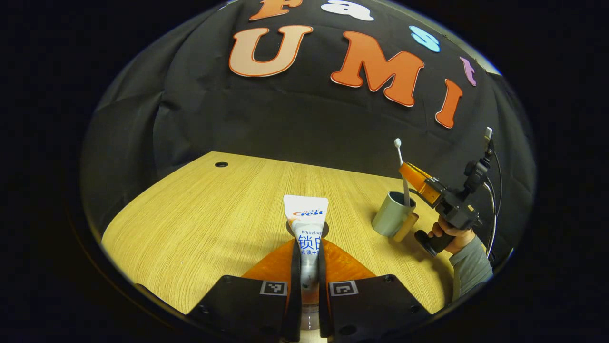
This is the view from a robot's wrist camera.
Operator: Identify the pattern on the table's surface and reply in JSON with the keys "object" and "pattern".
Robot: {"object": "table", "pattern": "wood grain"}
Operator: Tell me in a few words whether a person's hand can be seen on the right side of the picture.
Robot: Yes, a hand is visible.
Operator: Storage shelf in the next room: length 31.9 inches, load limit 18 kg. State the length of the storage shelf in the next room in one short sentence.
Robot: The storage shelf is 31.9 inches long.
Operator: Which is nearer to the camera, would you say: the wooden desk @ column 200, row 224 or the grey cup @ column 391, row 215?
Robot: wooden desk
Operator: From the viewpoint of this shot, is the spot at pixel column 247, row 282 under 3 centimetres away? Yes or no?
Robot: No.
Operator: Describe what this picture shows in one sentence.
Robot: A gripper in the foreground holds a white tube over a wooden table, while a hand on the right holds a second gripper with a toothbrush at a grey-green cup, in front of a dark cloth with large colourful letters.
